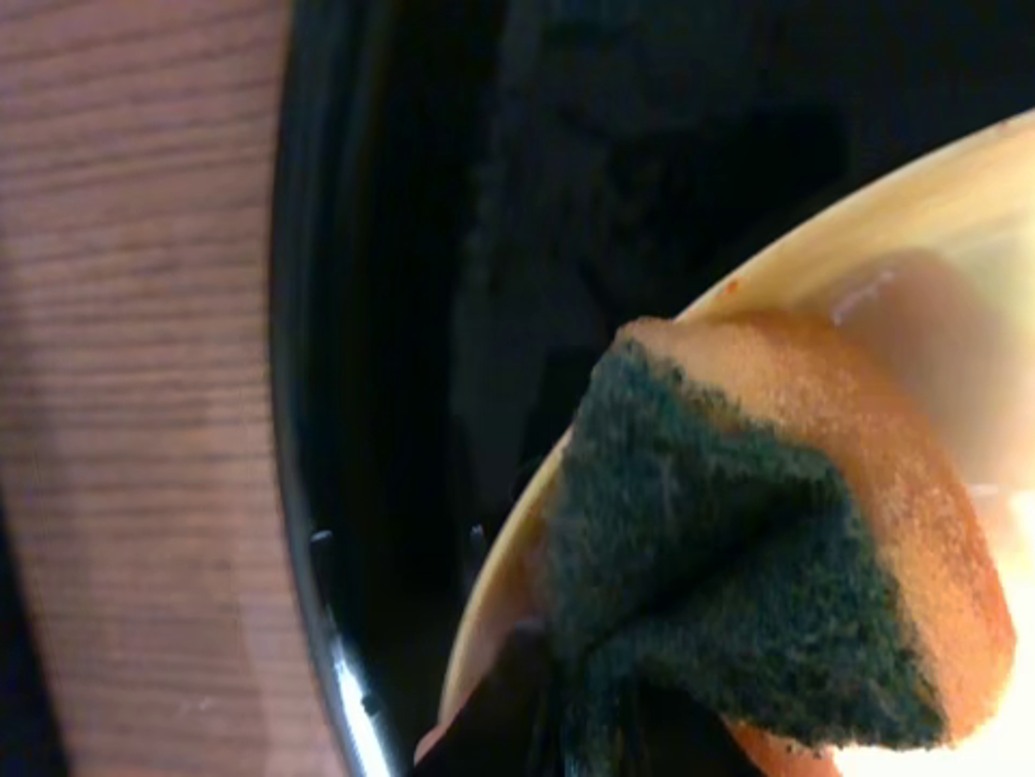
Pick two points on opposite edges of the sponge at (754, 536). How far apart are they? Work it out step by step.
Physical size ≈ 4.9 cm
Edges: (545, 555), (972, 517)
Size in the image = sqrt((972 - 545)^2 + (555 - 517)^2) = 429 px
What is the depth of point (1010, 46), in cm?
7.8
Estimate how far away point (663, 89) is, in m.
0.084
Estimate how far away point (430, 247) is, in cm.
9.3
